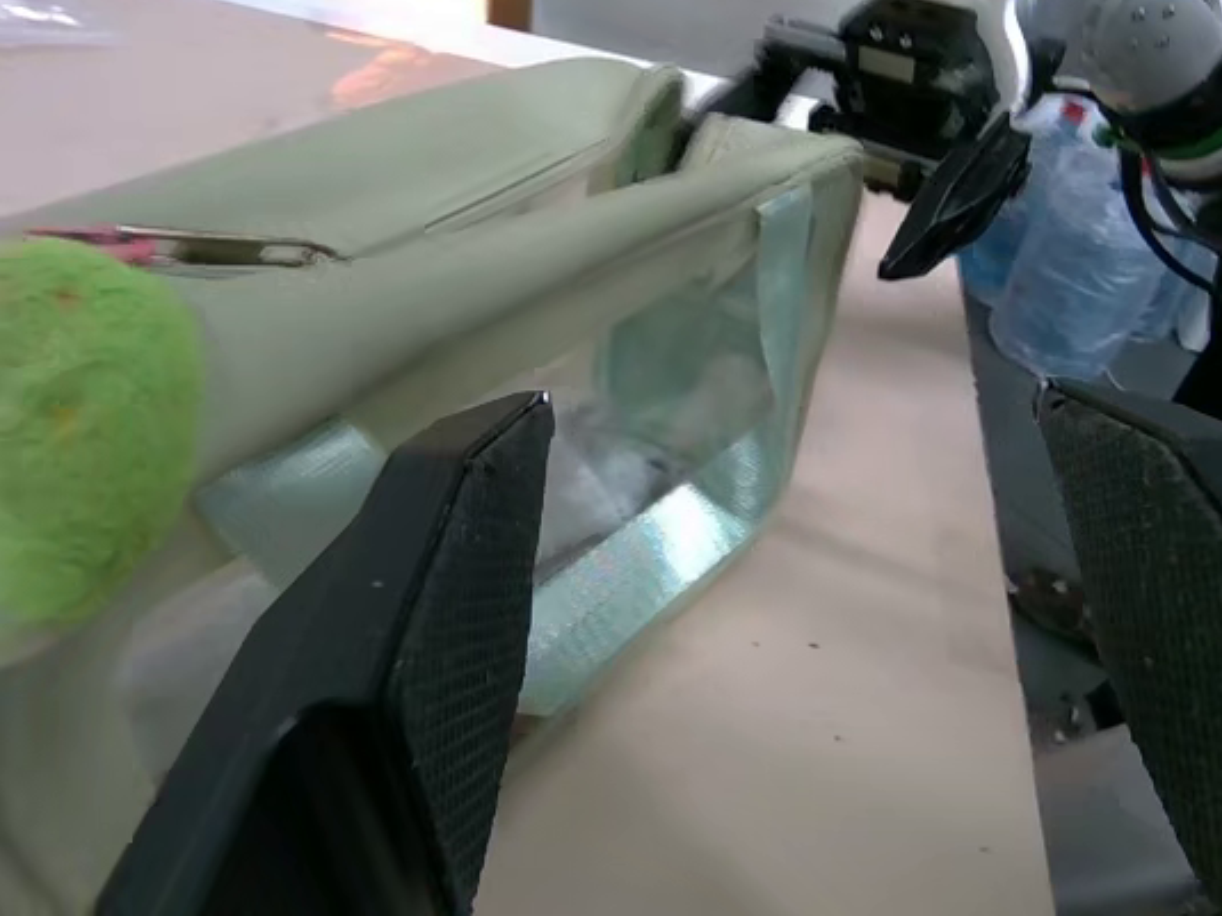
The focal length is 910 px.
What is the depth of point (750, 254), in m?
0.23
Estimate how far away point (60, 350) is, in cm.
10.2
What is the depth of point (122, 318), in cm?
10.8
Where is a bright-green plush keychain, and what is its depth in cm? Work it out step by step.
Pixel: (78, 423)
Edges: (94, 247), (94, 611)
Span in pixels = 611 - 247 = 364 px
True span ≈ 4.4 cm
Distance from the camera = focal length · true span / span in pixels = 910 · 4.4 / 364 = 11.0 cm
